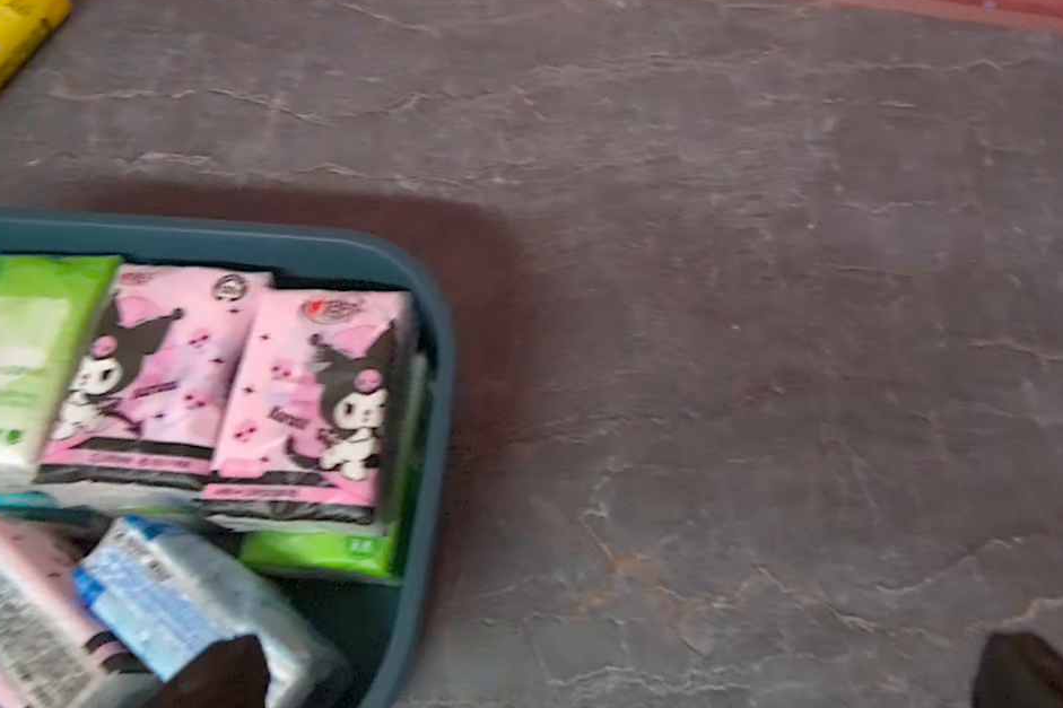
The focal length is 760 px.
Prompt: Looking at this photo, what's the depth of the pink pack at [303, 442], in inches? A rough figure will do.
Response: approximately 9in

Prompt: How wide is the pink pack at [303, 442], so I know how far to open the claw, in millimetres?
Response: approximately 54mm

